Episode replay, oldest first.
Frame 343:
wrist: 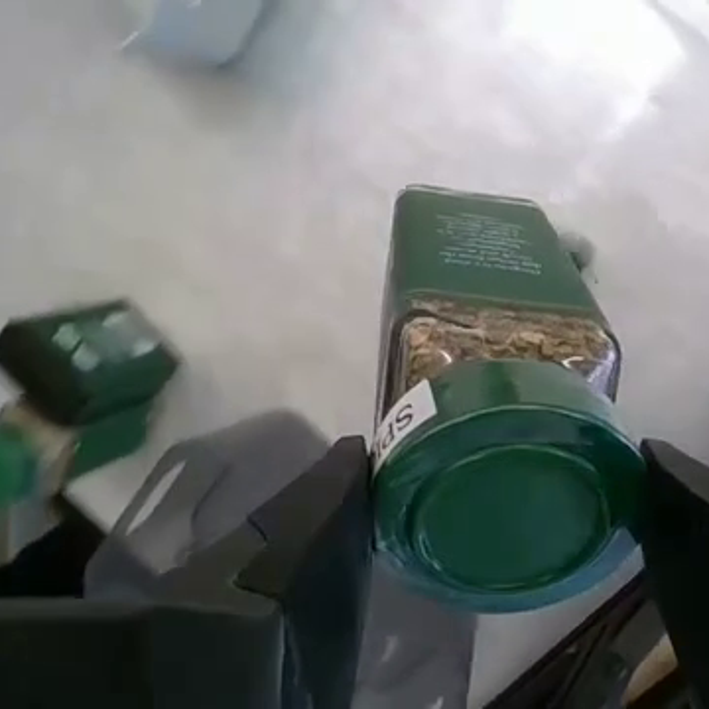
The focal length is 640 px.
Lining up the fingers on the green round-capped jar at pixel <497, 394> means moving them 0.003 metres left and 0.020 metres up.
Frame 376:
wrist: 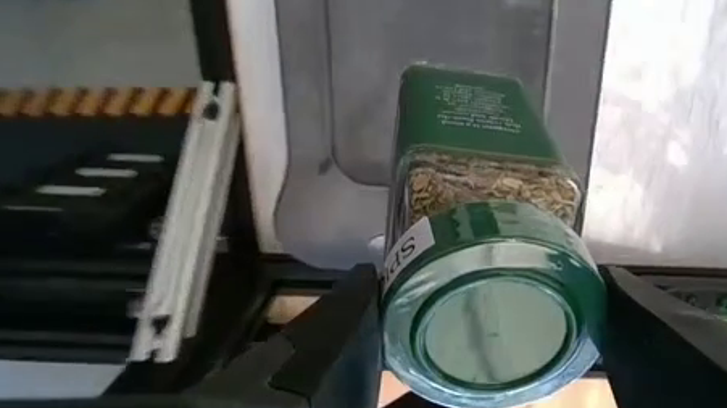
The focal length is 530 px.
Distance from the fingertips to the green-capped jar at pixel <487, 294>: 0.017 metres.
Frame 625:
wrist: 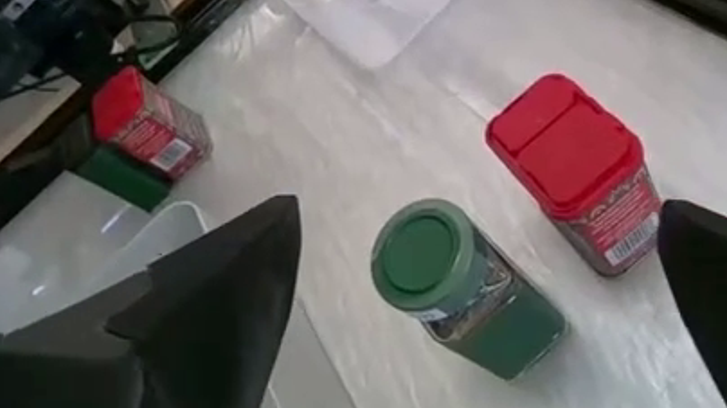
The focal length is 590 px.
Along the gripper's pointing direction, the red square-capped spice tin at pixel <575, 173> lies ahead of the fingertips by 0.122 metres.
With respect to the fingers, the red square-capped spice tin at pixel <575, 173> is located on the right.
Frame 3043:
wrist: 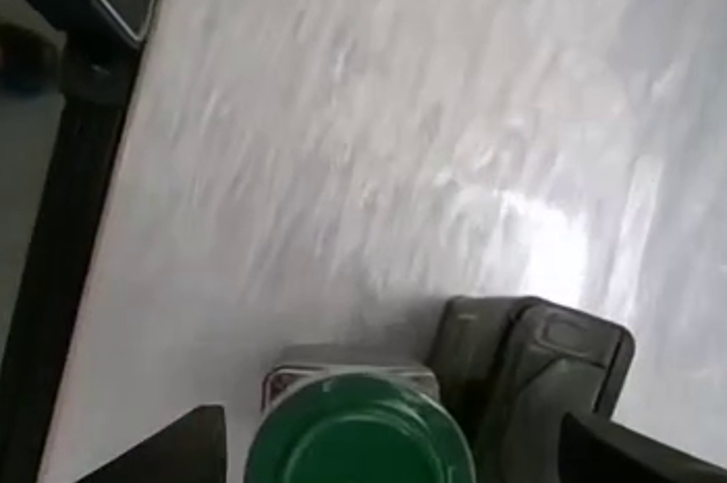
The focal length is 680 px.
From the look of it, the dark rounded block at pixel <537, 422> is 0.155 metres from the camera.
